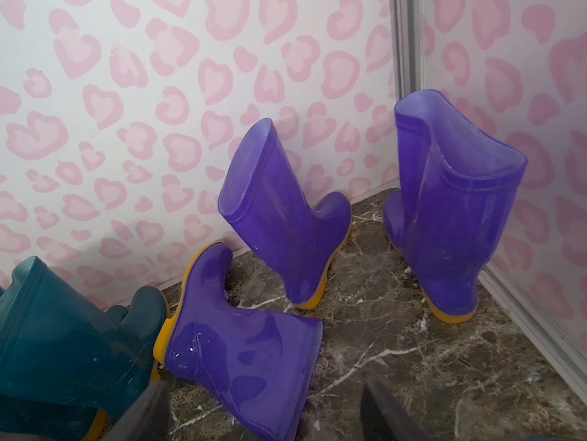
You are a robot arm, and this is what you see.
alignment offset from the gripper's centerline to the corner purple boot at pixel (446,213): 178 millimetres right / 34 millimetres down.
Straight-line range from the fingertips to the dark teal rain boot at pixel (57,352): 420 millimetres.
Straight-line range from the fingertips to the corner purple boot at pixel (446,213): 275 millimetres.
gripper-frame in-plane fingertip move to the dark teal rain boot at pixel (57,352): 273 millimetres left / 230 millimetres down.
